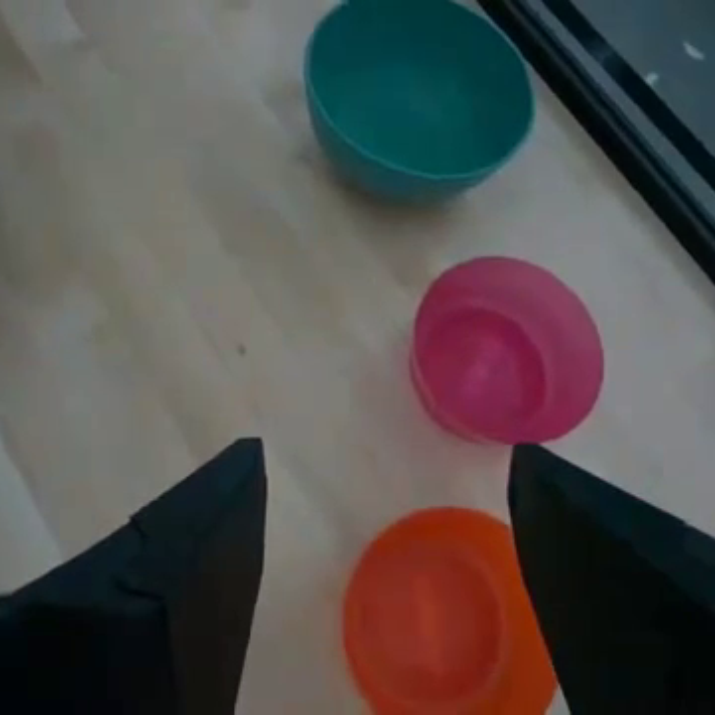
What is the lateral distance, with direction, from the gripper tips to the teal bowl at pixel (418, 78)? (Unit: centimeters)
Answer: 6.1 to the right
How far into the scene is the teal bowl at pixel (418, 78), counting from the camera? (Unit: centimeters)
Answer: 47.1
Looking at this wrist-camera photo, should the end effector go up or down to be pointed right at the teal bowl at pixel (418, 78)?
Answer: up
